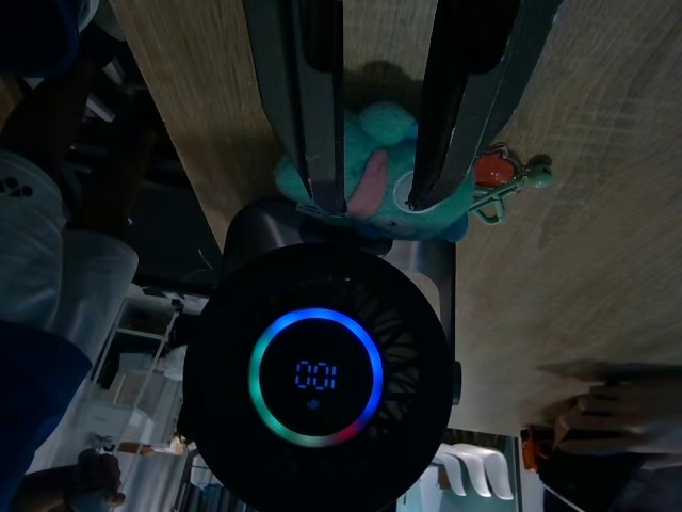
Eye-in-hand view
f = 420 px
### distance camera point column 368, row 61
0.184 metres

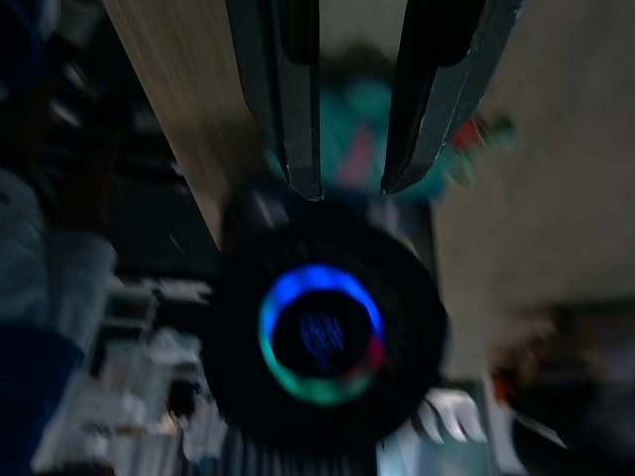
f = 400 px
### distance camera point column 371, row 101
0.196 metres

